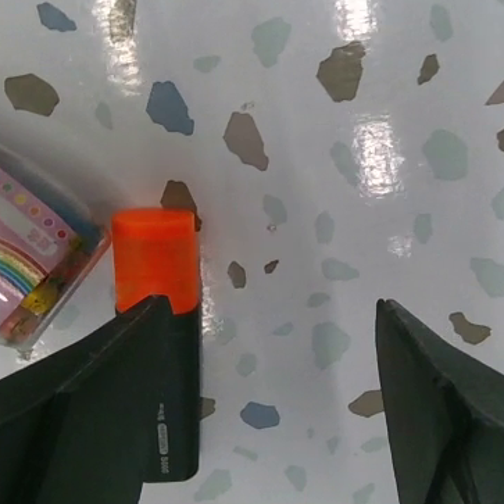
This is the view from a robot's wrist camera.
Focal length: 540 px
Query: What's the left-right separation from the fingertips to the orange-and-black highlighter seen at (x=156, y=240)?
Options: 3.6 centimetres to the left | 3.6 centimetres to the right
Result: 3.6 centimetres to the left
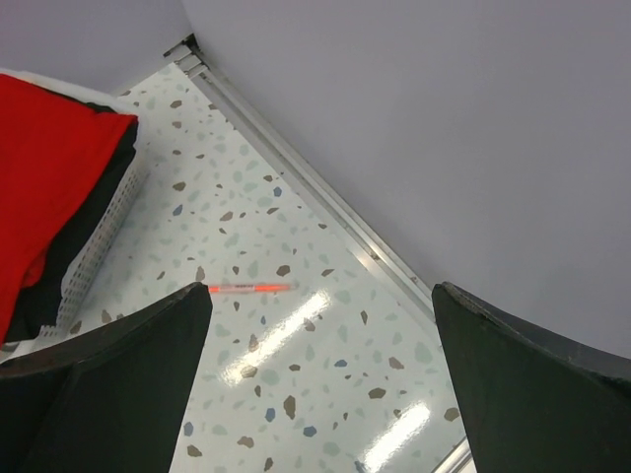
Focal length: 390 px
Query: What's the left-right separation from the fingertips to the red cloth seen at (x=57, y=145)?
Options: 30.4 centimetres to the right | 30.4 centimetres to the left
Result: 30.4 centimetres to the left
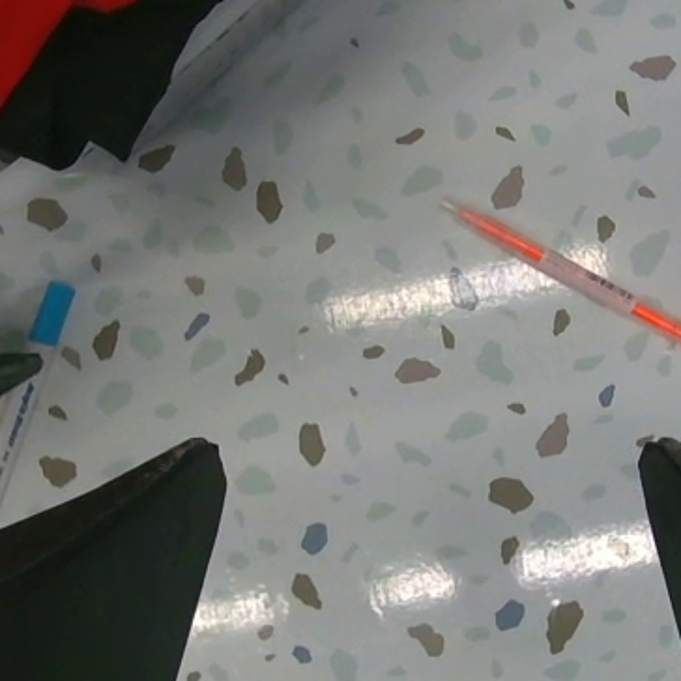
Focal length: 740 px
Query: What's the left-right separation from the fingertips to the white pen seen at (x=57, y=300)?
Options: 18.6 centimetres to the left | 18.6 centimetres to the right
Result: 18.6 centimetres to the left
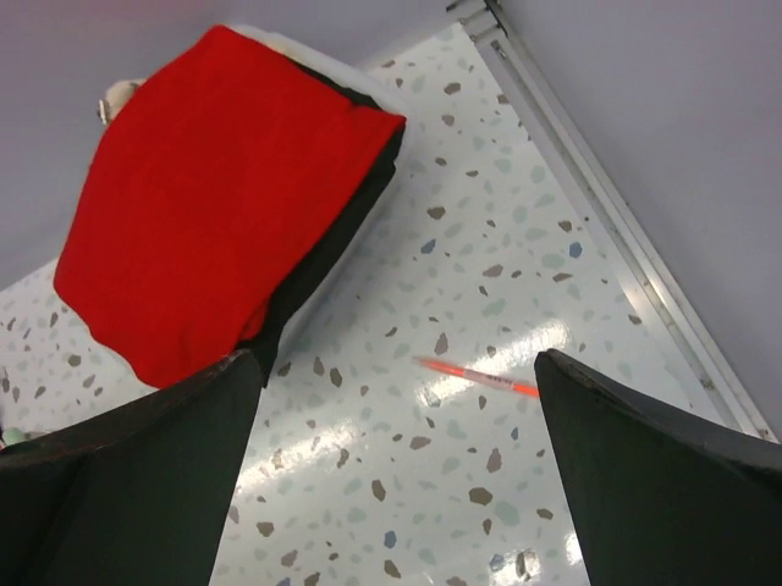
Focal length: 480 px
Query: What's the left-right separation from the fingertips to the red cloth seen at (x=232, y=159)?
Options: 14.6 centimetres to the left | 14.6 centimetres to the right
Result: 14.6 centimetres to the left
